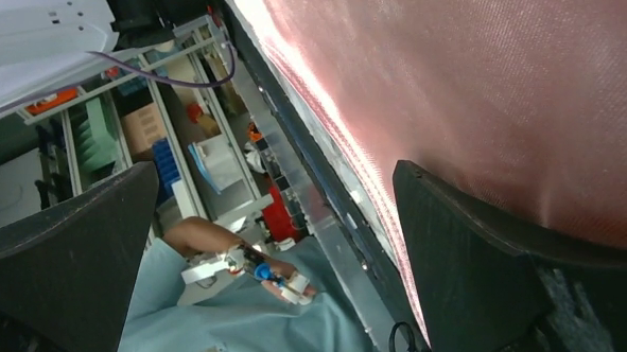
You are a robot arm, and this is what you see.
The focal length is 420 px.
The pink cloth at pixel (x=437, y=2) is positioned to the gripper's right.
